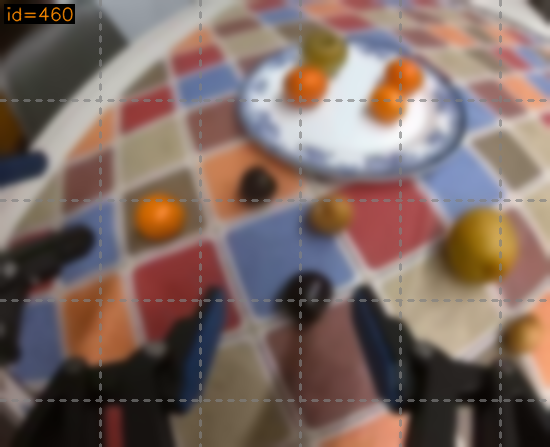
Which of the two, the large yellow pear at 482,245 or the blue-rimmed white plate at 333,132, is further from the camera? the blue-rimmed white plate
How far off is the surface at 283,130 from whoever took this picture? approx. 23.3 centimetres
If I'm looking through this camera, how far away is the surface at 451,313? approx. 15.6 centimetres
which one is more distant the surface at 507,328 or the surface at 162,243 the surface at 162,243
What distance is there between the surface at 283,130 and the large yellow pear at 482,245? approx. 17.1 centimetres
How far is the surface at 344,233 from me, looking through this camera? approx. 19.3 centimetres
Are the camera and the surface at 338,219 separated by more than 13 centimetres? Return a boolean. true
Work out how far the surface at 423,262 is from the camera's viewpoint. approx. 17.6 centimetres
